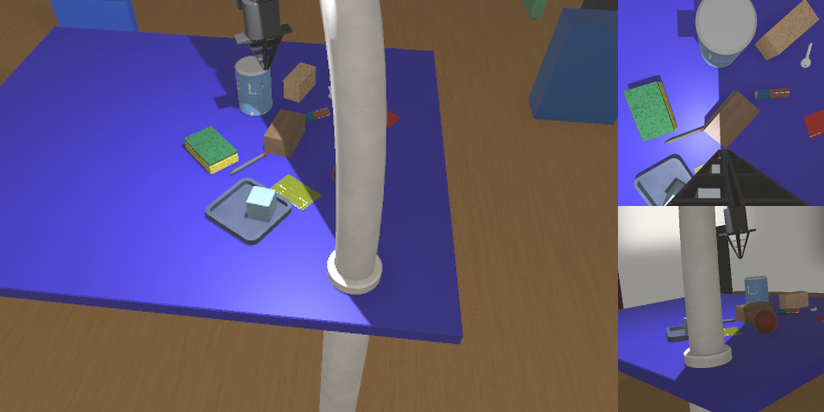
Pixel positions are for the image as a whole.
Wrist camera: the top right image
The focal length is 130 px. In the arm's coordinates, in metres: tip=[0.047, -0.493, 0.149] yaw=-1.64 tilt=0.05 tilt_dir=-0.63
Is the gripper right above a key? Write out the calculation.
Key: at (806, 59)
Spot straight below the gripper: (714, 112)
Gap right in the picture ≈ 0.189 m
Gap up in the picture ≈ 0.109 m
Picture right, in the arm's axes = (cos(yaw), sin(yaw)) = (cos(-1.64), sin(-1.64)) = (-0.069, -0.998)
Picture up, in the arm's axes = (-sin(yaw), cos(yaw)) = (0.998, -0.069)
Move = gap right × picture right + gap up × picture up = 0.189 × (-0.069, -0.998) + 0.109 × (0.998, -0.069) = (0.096, -0.196) m
Target = tip + move = (0.047, -0.493) + (0.096, -0.196) = (0.143, -0.689) m
Length of the move = √(0.096² + (-0.196)²) = 0.218 m
Lined up (within 0.02 m)? 0.218 ≥ 0.02, so no
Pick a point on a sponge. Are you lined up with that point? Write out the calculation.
Sponge: at (651, 110)
Spot straight below the gripper: (714, 112)
Gap right in the picture ≈ -0.120 m
Gap up in the picture ≈ 0.010 m
Picture right, in the arm's axes = (cos(yaw), sin(yaw)) = (cos(-1.64), sin(-1.64)) = (-0.069, -0.998)
Picture up, in the arm's axes = (-sin(yaw), cos(yaw)) = (0.998, -0.069)
Move = gap right × picture right + gap up × picture up = -0.120 × (-0.069, -0.998) + 0.010 × (0.998, -0.069) = (0.018, 0.119) m
Target = tip + move = (0.047, -0.493) + (0.018, 0.119) = (0.065, -0.374) m
Length of the move = √(0.018² + 0.119²) = 0.120 m
Lined up (within 0.02 m)? 0.120 ≥ 0.02, so no
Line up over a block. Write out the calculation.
Block: at (731, 119)
Spot straight below the gripper: (714, 112)
Gap right in the picture ≈ 0.029 m
Gap up in the picture ≈ -0.004 m
Picture right, in the arm's axes = (cos(yaw), sin(yaw)) = (cos(-1.64), sin(-1.64)) = (-0.069, -0.998)
Picture up, in the arm's axes = (-sin(yaw), cos(yaw)) = (0.998, -0.069)
Move = gap right × picture right + gap up × picture up = 0.029 × (-0.069, -0.998) + (-0.004) × (0.998, -0.069) = (-0.006, -0.029) m
Target = tip + move = (0.047, -0.493) + (-0.006, -0.029) = (0.041, -0.522) m
Length of the move = √((-0.006)² + (-0.029)²) = 0.030 m
Lined up before the move (within 0.02 m)? 0.030 ≥ 0.02, so no
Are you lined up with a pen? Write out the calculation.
Pen: at (685, 135)
Spot straight below the gripper: (714, 112)
Gap right in the picture ≈ -0.062 m
Gap up in the picture ≈ -0.048 m
Picture right, in the arm's axes = (cos(yaw), sin(yaw)) = (cos(-1.64), sin(-1.64)) = (-0.069, -0.998)
Picture up, in the arm's axes = (-sin(yaw), cos(yaw)) = (0.998, -0.069)
Move = gap right × picture right + gap up × picture up = -0.062 × (-0.069, -0.998) + (-0.048) × (0.998, -0.069) = (-0.044, 0.065) m
Target = tip + move = (0.047, -0.493) + (-0.044, 0.065) = (0.003, -0.428) m
Length of the move = √((-0.044)² + 0.065²) = 0.078 m
Lined up (within 0.02 m)? 0.078 ≥ 0.02, so no
